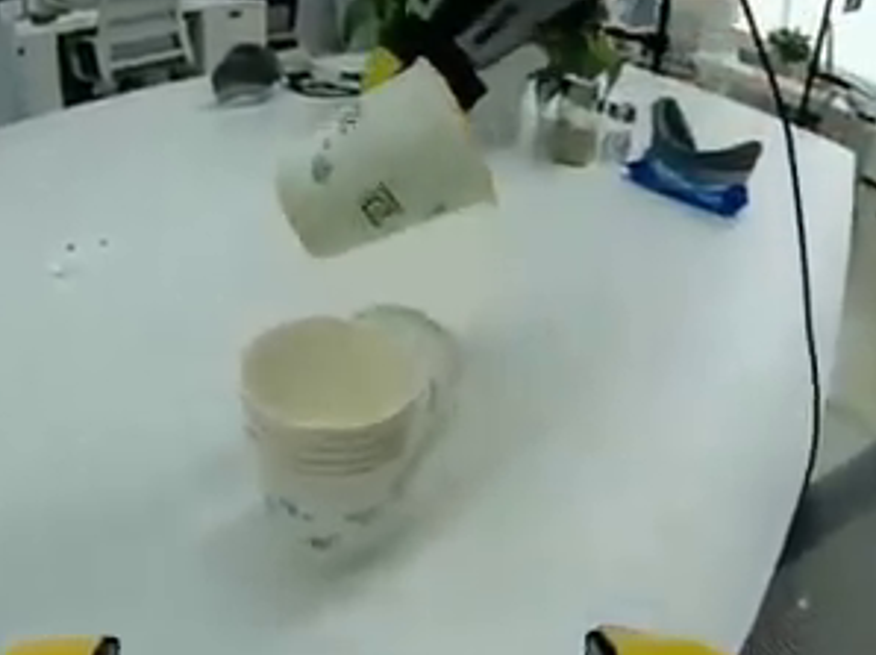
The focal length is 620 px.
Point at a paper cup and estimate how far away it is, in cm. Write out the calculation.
Location: (398, 163)
Edge pixels: (348, 110), (403, 227)
Span in the image = sqrt((403 - 348)**2 + (227 - 110)**2) = 129 px
Actual span ~ 5.9 cm
Depth = focal length * actual span / span in the image = 620 * 5.9 / 129 = 28.4 cm
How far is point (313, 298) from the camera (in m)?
0.494
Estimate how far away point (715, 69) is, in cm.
290.7
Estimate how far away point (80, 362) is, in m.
0.415
